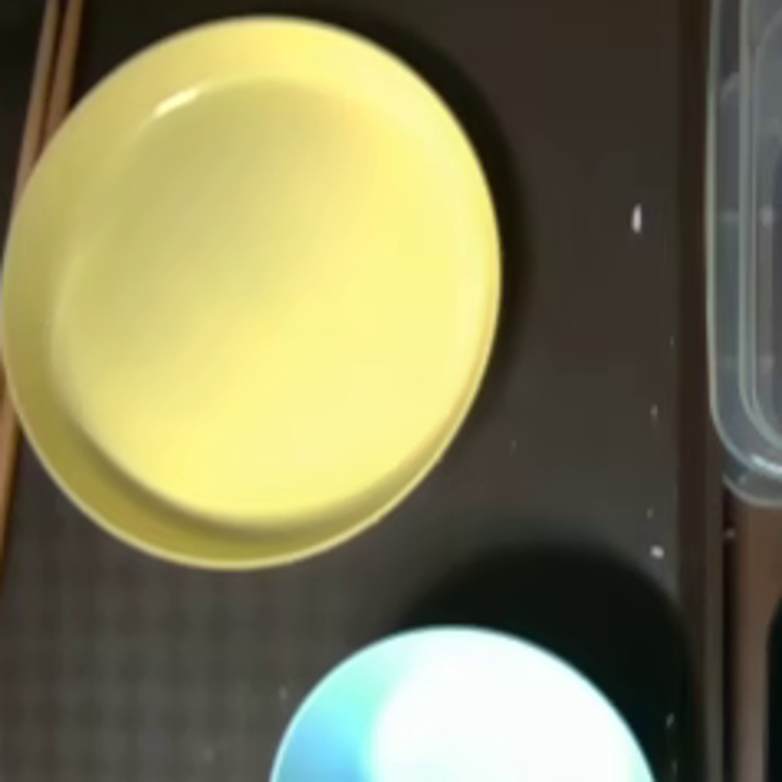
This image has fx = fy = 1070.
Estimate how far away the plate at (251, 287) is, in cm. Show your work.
Real size ≈ 19.1 cm
Opposite edges: (249, 21), (249, 566)
Size in pixels = 566 - 21 = 545 px
Depth = focal length * real size / size in pixels = 1070 * 19.1 / 545 = 37.5 cm
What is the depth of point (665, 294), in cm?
34.4
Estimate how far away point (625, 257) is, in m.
0.35
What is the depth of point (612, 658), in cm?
34.7
